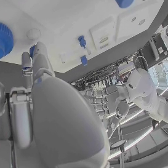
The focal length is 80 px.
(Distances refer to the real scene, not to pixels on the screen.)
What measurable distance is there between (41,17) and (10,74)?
18.5cm

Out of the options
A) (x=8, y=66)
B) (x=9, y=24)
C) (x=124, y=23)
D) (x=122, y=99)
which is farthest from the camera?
(x=122, y=99)

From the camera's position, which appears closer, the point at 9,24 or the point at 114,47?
the point at 9,24

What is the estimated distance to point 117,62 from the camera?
0.701 m

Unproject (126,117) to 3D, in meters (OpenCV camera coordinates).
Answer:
(2.492, 1.487, 4.433)

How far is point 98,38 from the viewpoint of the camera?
18.7 cm

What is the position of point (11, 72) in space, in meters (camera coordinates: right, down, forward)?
(-0.189, -0.023, 0.163)

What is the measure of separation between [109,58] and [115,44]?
7.22 inches

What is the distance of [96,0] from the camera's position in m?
0.090

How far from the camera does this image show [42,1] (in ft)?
0.190

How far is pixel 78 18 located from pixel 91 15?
26mm

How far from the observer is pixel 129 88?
0.307 m

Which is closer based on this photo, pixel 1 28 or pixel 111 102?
pixel 1 28

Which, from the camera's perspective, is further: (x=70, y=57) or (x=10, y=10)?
(x=70, y=57)

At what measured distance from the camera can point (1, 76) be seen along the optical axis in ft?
0.492

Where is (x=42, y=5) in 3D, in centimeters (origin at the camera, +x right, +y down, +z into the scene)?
(-3.7, -6.5, 6.2)

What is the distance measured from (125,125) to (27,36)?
5.308 meters

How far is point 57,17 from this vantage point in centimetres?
8.7

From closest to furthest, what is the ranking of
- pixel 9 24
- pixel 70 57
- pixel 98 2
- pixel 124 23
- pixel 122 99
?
1. pixel 9 24
2. pixel 98 2
3. pixel 124 23
4. pixel 70 57
5. pixel 122 99

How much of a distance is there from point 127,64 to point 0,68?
106.3 centimetres

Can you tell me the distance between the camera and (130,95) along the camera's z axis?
301 millimetres

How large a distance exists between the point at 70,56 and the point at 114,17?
0.142 m

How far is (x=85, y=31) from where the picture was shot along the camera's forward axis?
0.155 meters
